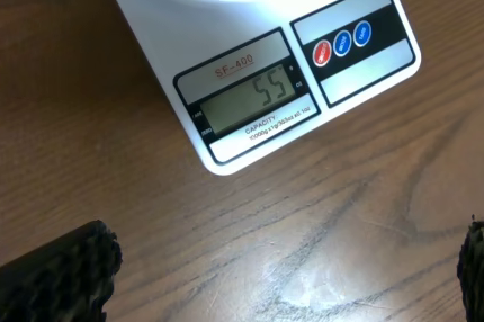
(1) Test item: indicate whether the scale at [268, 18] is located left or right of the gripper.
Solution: Left
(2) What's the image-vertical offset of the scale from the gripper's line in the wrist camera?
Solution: 3.3 cm up
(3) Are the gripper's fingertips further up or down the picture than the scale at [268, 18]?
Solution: Down
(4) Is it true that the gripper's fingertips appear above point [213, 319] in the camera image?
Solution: Yes
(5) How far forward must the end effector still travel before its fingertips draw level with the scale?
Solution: About 14.0 cm
